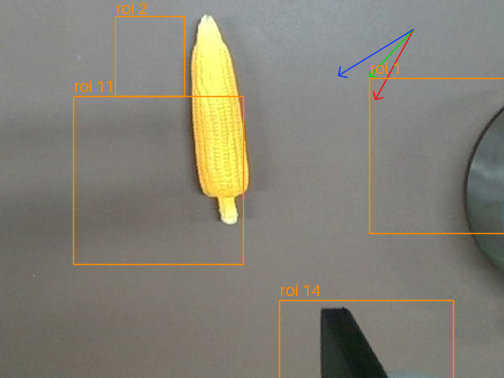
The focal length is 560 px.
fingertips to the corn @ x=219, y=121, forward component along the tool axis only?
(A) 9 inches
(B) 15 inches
B

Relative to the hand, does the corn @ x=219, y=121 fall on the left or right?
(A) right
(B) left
A

